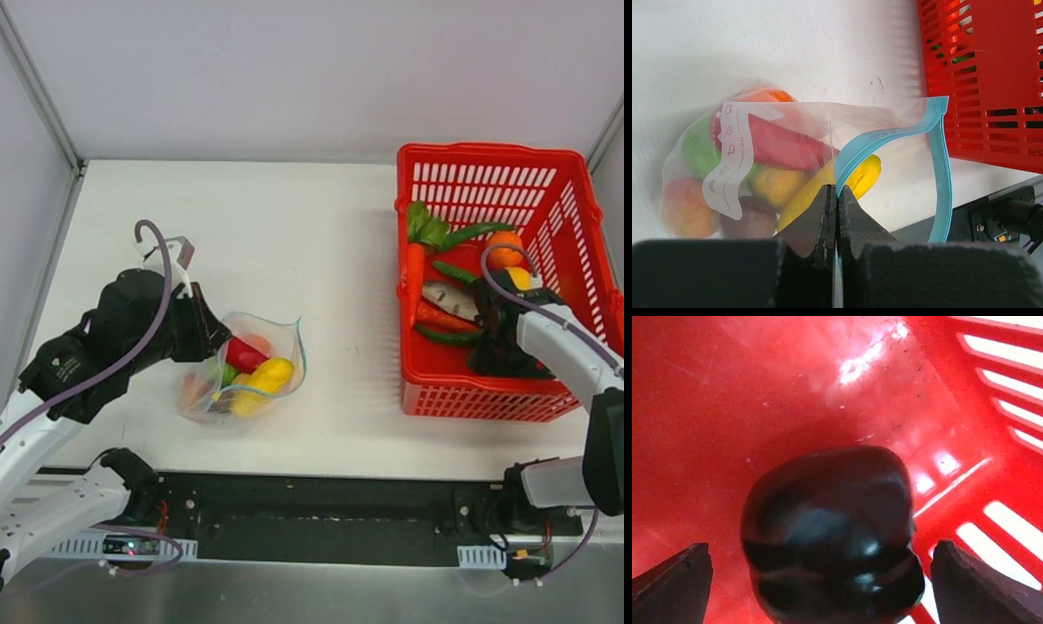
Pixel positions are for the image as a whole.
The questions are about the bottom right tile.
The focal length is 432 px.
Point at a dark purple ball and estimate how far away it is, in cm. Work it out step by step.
Position in the image: (832, 540)
Endpoints: (746, 559), (911, 534)
Size in pixels = sqrt((911 - 746)^2 + (559 - 534)^2) = 167 px
True size ≈ 5.3 cm
Depth = focal length * true size / size in pixels = 432 * 5.3 / 167 = 13.7 cm
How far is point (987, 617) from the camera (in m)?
0.10
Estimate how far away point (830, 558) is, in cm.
12.6
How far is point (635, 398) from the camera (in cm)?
13.8
